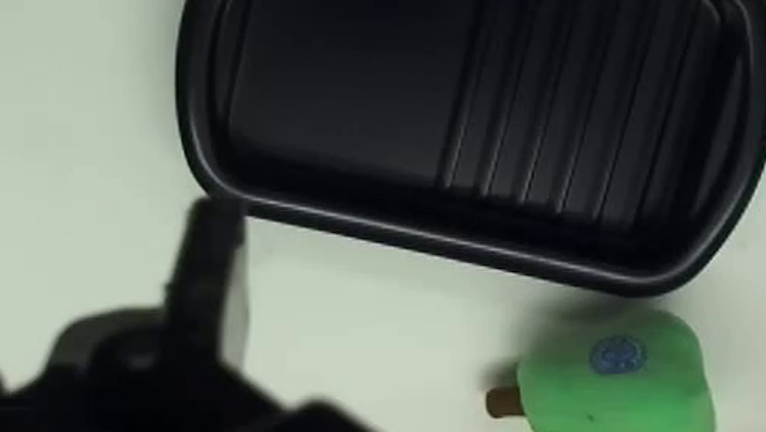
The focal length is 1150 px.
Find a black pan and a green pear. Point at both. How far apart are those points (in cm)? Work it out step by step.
Black pan: at (355, 39), depth ≈ 52.5 cm
Green pear: at (629, 399), depth ≈ 48.9 cm
Gap in the image plane ≈ 19.4 cm
Depth gap = 52.5 − 48.9 = 3.6 cm
Straight-line distance = √(gap in the image plane² + depth gap²) = √(19.4² + 3.6²) = 19.7 cm
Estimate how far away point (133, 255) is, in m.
0.545
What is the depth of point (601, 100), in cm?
52.5
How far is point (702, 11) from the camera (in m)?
0.517
